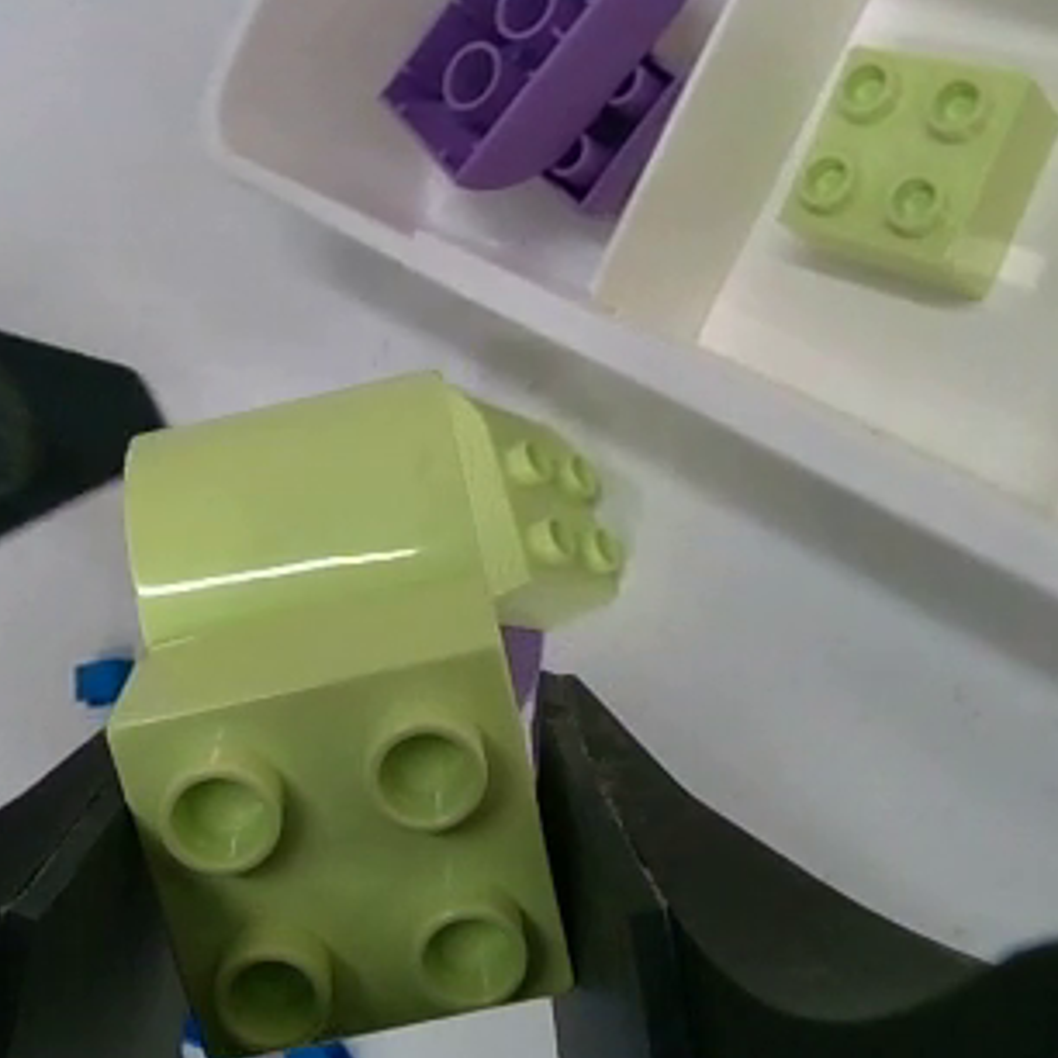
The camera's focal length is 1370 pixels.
**If someone meant to list the purple brick located at column 558, row 19 and the yellow-green brick located at column 924, row 160 from right to left but mistakenly went left to right, which would they name first, the purple brick located at column 558, row 19 or the yellow-green brick located at column 924, row 160?**
the purple brick

**If someone said the yellow-green brick located at column 924, row 160 is to the right of the purple brick located at column 558, row 19 in this photo, would they be wrong?**
no

